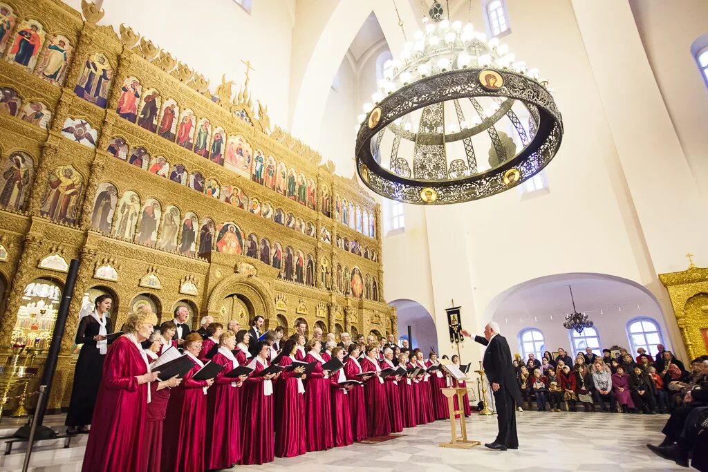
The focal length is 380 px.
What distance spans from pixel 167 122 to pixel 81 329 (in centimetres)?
610

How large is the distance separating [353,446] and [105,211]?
22.6 feet

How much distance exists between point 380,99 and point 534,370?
10.9 m

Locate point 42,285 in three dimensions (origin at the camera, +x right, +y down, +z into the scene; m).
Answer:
(-5.69, 0.90, 6.96)

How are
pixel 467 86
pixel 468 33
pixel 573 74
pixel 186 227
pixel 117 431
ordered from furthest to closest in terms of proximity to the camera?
pixel 573 74 → pixel 186 227 → pixel 468 33 → pixel 467 86 → pixel 117 431

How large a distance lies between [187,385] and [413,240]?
13.5 metres

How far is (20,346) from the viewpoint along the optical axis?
21.2ft

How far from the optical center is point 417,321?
22.7 meters

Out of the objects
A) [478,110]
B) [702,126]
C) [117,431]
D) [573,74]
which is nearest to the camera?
[117,431]

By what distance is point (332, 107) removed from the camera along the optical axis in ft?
61.7

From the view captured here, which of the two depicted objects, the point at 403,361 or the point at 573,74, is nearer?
the point at 403,361

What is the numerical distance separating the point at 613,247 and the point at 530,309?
8558mm

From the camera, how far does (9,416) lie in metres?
6.09

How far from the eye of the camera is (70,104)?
25.8 ft

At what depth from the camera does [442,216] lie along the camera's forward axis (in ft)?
51.1

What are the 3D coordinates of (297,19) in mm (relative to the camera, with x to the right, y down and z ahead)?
(-2494, -9577, 16859)

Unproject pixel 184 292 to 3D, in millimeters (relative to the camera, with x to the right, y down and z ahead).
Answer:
(-3913, 1307, 8781)

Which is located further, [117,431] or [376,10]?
[376,10]

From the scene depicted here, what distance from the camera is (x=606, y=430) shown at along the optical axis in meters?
7.23

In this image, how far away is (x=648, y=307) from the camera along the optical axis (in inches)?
684

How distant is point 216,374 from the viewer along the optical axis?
157 inches

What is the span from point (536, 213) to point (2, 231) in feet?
47.7

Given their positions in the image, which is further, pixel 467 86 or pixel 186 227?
pixel 186 227
